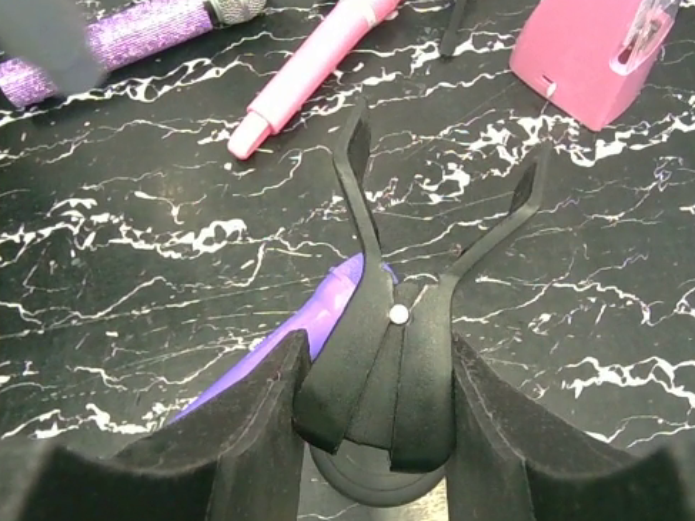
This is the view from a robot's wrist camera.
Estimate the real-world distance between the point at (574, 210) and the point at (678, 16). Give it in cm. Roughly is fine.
They're about 24 cm apart.
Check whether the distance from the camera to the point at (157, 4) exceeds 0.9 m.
No
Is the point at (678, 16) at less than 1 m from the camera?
Yes
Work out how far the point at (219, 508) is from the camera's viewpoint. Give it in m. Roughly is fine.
Looks like 0.06 m.
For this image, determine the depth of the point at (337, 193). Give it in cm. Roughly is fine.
47 cm or so.
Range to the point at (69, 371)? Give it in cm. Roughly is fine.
43 cm.
